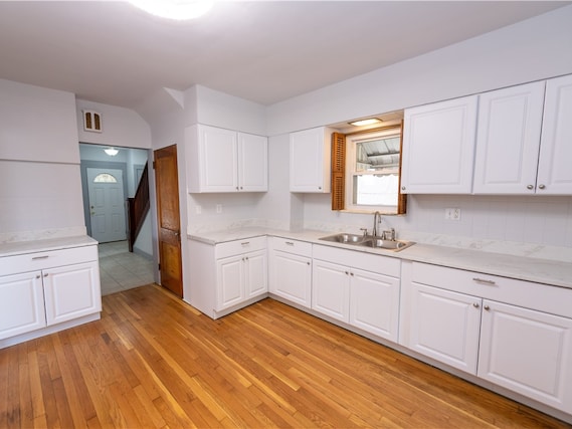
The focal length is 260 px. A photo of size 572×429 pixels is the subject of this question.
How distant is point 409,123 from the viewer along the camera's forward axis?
233 centimetres

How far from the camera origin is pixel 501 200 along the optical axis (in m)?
2.18

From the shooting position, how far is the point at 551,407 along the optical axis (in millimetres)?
1695

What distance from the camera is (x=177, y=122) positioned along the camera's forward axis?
303 cm

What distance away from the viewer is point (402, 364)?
215cm

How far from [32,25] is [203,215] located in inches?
81.6

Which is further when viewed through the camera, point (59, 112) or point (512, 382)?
point (59, 112)

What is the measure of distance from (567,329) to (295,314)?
2.07 metres

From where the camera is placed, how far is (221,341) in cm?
241

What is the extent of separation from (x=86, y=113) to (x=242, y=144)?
1.87 metres

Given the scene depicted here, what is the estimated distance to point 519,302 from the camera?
5.57 ft

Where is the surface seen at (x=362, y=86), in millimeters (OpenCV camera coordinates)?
(737, -1248, 2600)

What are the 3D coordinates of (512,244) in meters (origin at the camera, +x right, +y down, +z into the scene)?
(1.76, 0.24, 2.14)

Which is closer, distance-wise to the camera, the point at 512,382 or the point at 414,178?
the point at 512,382

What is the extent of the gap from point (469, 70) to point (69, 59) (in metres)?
3.19

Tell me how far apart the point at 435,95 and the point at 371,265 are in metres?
1.50

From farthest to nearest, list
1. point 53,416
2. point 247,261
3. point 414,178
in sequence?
point 247,261, point 414,178, point 53,416

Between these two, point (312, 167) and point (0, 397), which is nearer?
point (0, 397)

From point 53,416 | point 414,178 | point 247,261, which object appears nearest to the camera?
point 53,416

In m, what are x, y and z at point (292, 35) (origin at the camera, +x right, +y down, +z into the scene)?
(0.04, -1.29, 1.90)

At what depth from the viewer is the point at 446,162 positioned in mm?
2172

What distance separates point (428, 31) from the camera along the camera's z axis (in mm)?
1918

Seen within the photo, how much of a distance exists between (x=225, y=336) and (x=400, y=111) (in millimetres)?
2655
